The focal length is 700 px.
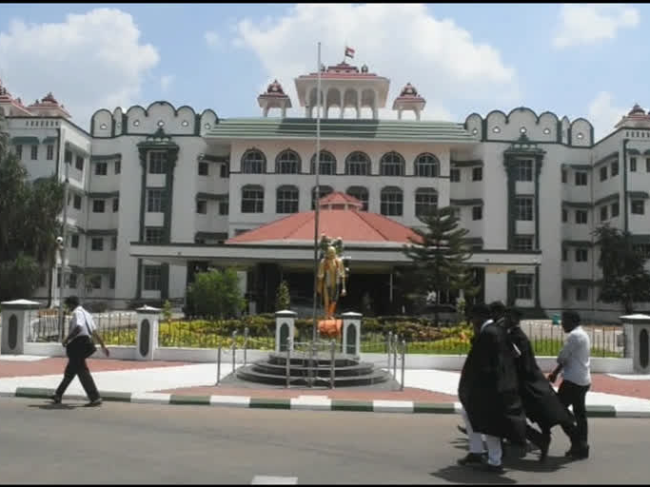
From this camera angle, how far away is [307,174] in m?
47.5

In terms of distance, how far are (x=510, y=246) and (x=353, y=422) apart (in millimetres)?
40219

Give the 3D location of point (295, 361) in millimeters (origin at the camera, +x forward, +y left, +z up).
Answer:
(13886, 586, -2355)

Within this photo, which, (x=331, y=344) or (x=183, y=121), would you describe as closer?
(x=331, y=344)

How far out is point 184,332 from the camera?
20.8 metres

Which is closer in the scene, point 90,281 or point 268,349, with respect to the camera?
point 268,349

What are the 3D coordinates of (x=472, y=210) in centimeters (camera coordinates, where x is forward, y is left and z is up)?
(4951, -1047, 233)

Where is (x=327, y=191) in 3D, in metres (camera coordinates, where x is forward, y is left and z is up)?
(46.75, -0.19, 3.47)

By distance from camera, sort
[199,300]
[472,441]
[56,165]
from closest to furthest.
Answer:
[472,441] < [199,300] < [56,165]

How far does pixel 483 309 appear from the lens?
24.0 ft

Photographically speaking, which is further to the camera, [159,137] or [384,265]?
[159,137]

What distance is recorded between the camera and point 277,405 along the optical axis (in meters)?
11.0

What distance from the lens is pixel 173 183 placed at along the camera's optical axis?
4958cm

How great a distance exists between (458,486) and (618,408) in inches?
249

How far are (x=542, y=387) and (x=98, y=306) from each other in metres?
38.7

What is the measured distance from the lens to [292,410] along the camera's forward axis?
1089cm

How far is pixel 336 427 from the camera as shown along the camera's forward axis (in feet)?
30.3

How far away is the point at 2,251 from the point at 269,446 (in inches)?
1511

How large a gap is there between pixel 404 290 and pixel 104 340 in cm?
1498

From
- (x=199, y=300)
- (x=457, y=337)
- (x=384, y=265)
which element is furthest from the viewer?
(x=384, y=265)

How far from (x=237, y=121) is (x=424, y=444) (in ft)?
140

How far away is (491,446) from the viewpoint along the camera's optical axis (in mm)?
6793

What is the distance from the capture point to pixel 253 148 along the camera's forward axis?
48.0 meters
